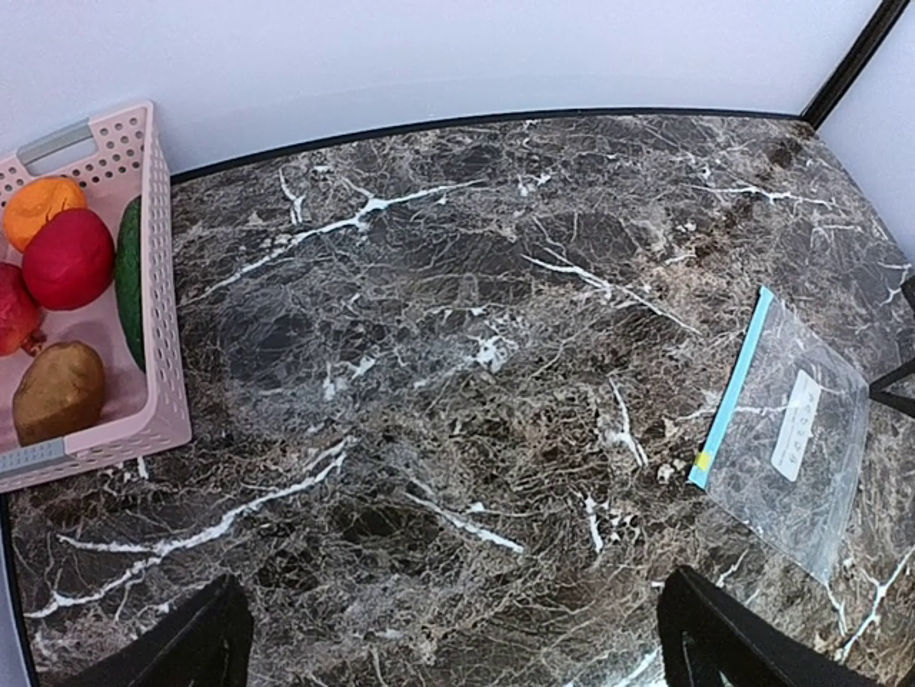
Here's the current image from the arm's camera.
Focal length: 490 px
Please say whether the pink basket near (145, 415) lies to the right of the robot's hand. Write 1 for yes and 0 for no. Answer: 0
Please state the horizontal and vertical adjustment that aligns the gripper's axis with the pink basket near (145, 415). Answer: left: 16.2cm and down: 3.8cm
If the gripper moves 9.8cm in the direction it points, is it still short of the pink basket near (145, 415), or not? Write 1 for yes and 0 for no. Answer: 1
